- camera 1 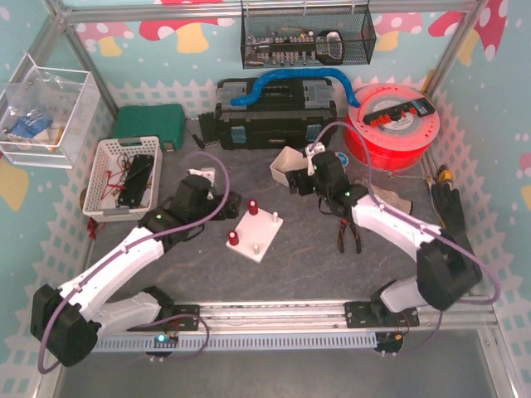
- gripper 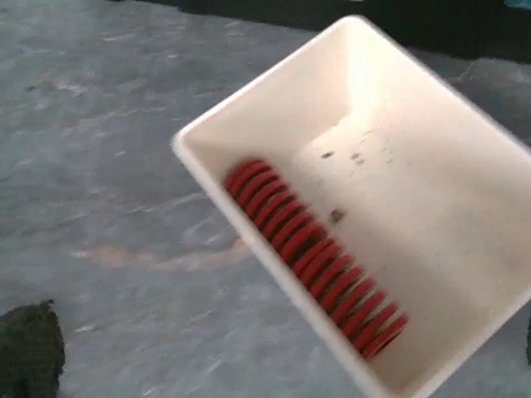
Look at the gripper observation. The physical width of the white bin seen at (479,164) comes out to 5.6 inches.
